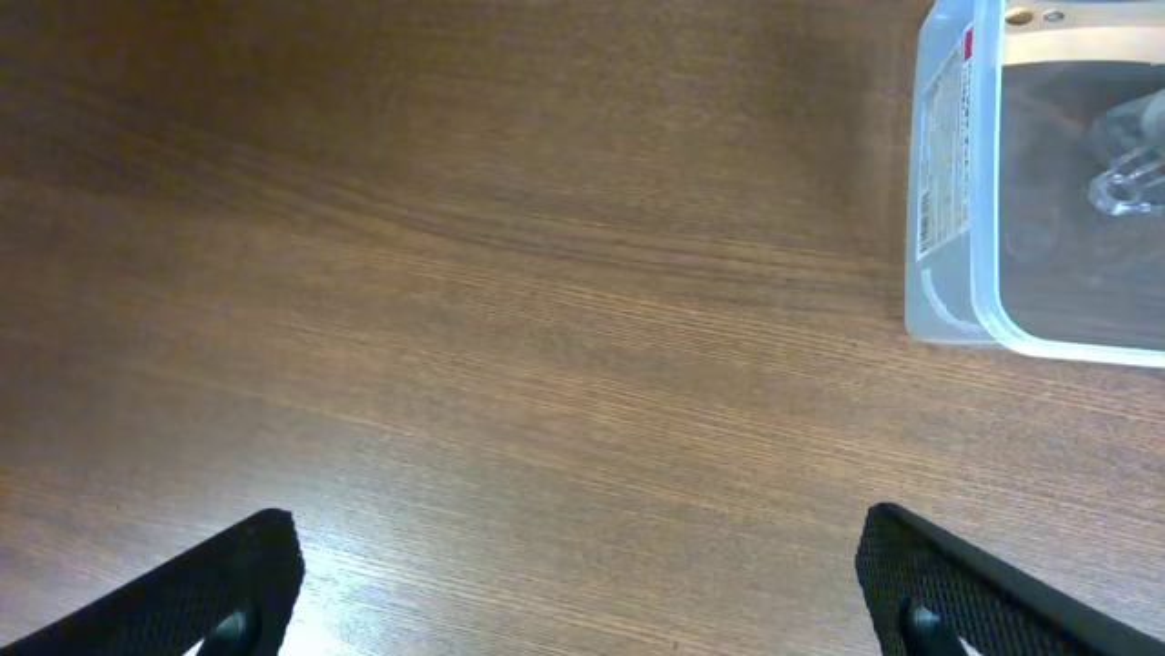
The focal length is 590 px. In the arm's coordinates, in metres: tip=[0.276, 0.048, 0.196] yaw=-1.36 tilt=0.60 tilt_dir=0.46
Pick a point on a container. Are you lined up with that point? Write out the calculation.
Container: at (1038, 144)
Where the gripper would land if lowered straight down: (646, 446)
Gap right in the image ≈ 0.189 m
Gap up in the image ≈ 0.148 m
Image right, in the arm's axes = (cos(yaw), sin(yaw)) = (cos(-1.36), sin(-1.36)) = (0.209, -0.978)
Image up, in the arm's axes = (-sin(yaw), cos(yaw)) = (0.978, 0.209)
Move = gap right × image right + gap up × image up = 0.189 × (0.209, -0.978) + 0.148 × (0.978, 0.209) = (0.184, -0.154) m
Target = tip + move = (0.276, 0.048) + (0.184, -0.154) = (0.460, -0.106) m
Distance to move = √(0.184² + (-0.154)²) = 0.240 m
Lined up (within 0.02 m)? 0.240 ≥ 0.02, so no
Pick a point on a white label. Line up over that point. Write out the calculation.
White label: at (943, 164)
Where the gripper would land if lowered straight down: (646, 446)
Gap right in the image ≈ 0.120 m
Gap up in the image ≈ 0.116 m
Image right, in the arm's axes = (cos(yaw), sin(yaw)) = (cos(-1.36), sin(-1.36)) = (0.209, -0.978)
Image up, in the arm's axes = (-sin(yaw), cos(yaw)) = (0.978, 0.209)
Move = gap right × image right + gap up × image up = 0.120 × (0.209, -0.978) + 0.116 × (0.978, 0.209) = (0.139, -0.093) m
Target = tip + move = (0.276, 0.048) + (0.139, -0.093) = (0.415, -0.045) m
Distance to move = √(0.139² + (-0.093)²) = 0.167 m
Lined up before the move (within 0.02 m)? 0.167 ≥ 0.02, so no
